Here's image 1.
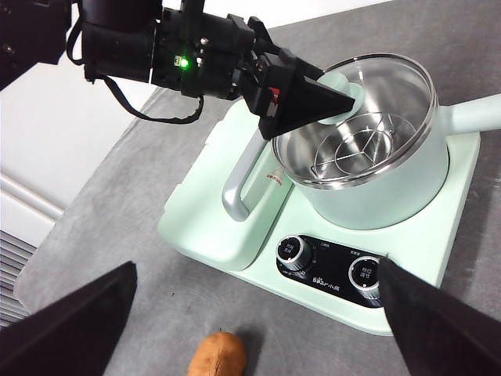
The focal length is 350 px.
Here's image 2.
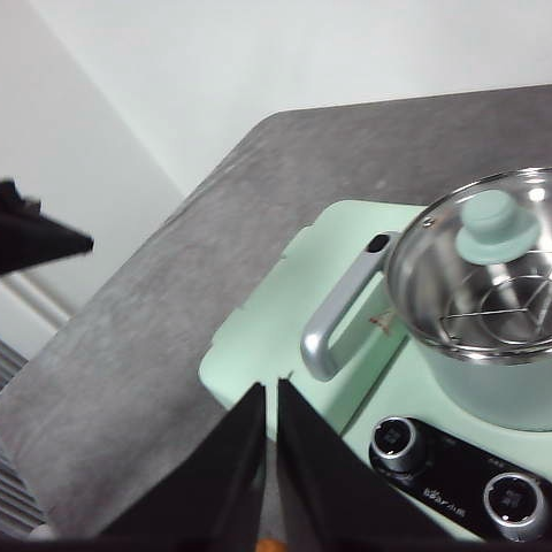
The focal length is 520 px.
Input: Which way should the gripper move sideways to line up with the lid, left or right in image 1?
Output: right
